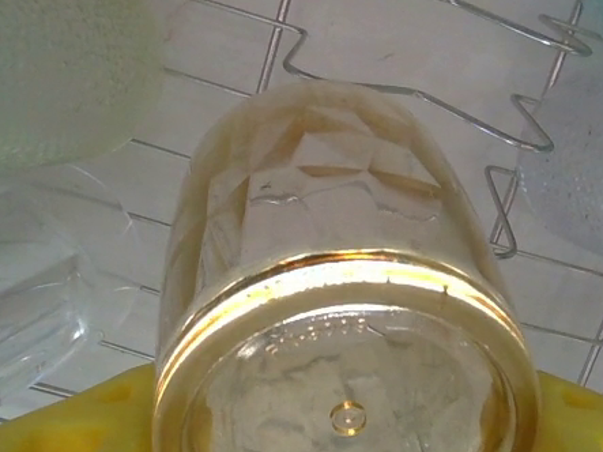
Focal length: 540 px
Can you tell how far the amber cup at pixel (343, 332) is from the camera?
2.8in.
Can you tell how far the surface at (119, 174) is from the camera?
9.7in.
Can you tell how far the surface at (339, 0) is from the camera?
8.8in.
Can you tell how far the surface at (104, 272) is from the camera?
10.2in.
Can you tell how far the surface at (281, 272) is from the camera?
2.6in.
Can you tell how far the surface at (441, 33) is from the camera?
8.8in.
